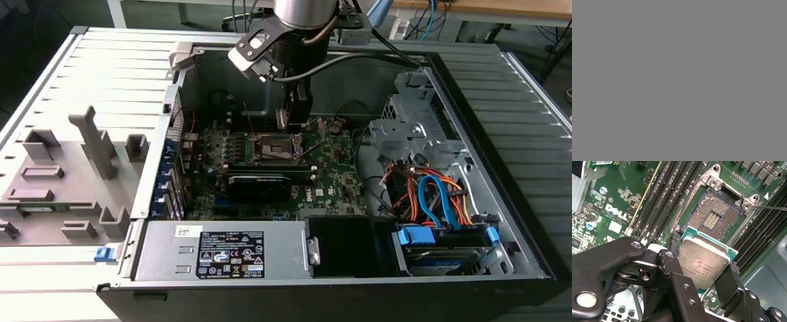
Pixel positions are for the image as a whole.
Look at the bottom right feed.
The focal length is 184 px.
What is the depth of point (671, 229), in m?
0.224
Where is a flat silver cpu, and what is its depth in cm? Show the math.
Pixel: (703, 266)
Edge pixels: (680, 240), (721, 273)
Size in pixels = √((721 − 680)² + (273 − 240)²) = 53 px
True size ≈ 4.3 cm
Distance from the camera = focal length × true size ÷ size in pixels = 184 × 4.3 ÷ 53 = 14.9 cm
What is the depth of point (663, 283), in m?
0.096
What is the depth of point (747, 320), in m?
0.098
